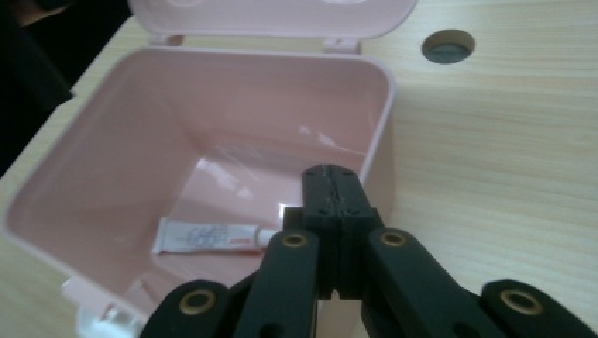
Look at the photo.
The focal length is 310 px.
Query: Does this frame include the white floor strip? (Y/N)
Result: N
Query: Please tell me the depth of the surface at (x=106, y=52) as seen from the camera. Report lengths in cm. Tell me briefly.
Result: Around 52.6 cm.
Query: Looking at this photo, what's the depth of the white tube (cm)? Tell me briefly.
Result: About 28.2 cm from the camera.
